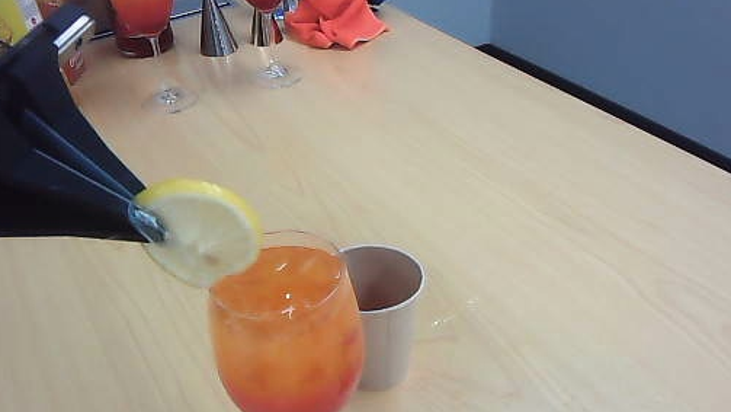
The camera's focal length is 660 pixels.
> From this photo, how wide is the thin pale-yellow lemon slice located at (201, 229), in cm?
Around 4.8 cm, I'd say.
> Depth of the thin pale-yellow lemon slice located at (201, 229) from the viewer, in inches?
Around 10.7 in.
